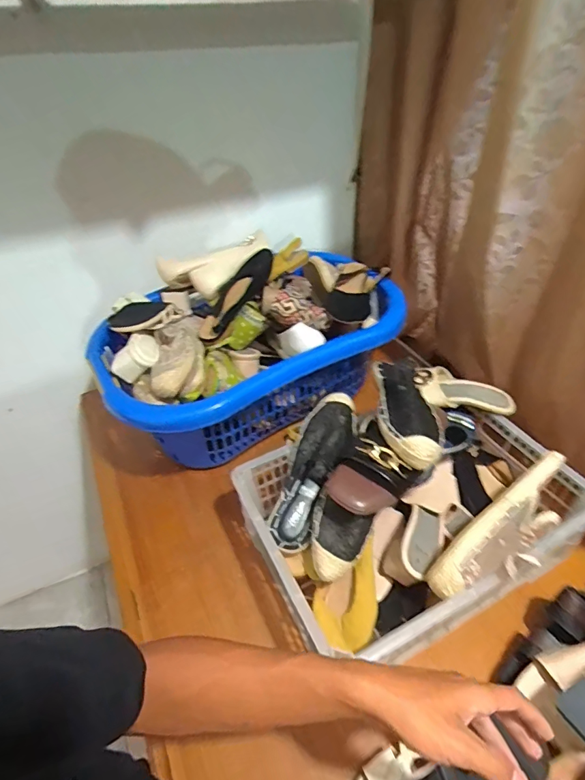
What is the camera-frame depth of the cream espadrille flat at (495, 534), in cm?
55.2
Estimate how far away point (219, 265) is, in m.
0.869
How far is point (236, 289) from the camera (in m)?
0.820
